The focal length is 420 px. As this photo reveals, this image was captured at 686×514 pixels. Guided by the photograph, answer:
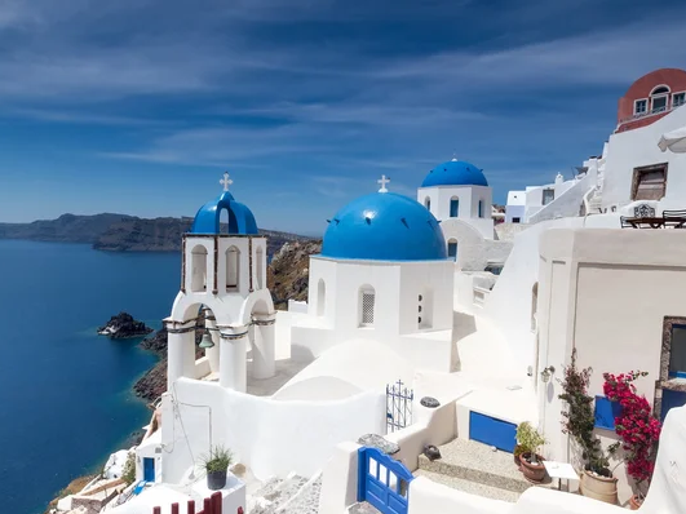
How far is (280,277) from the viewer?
163 feet

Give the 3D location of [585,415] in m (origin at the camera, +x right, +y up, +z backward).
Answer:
(3.64, -2.38, -6.36)

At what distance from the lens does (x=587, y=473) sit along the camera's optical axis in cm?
635

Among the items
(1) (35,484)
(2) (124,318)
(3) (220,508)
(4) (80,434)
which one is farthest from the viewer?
(2) (124,318)

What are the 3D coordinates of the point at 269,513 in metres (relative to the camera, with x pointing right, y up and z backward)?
(-1.30, -4.50, -7.44)

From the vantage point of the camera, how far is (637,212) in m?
12.7

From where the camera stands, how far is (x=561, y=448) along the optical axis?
6.86 meters

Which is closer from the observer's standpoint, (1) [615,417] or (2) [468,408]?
(1) [615,417]

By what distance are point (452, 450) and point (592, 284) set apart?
3.93 metres

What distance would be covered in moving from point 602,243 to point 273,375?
31.3 ft

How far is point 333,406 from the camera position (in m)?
9.63

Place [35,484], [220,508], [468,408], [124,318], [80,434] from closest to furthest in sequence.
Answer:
1. [220,508]
2. [468,408]
3. [35,484]
4. [80,434]
5. [124,318]

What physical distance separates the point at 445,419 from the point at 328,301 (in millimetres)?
5970

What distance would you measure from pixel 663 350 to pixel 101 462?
30012 millimetres

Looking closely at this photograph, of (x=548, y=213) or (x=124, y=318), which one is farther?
(x=124, y=318)

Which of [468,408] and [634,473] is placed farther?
[468,408]

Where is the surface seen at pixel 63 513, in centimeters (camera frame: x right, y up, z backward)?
(-967, -888, -1470)

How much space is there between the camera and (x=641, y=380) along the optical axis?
20.2 feet

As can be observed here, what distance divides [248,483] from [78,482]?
59.4 ft

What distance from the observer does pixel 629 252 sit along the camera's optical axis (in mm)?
6164

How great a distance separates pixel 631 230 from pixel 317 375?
310 inches

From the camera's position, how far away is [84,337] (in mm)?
53217

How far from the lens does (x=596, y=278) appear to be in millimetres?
6438
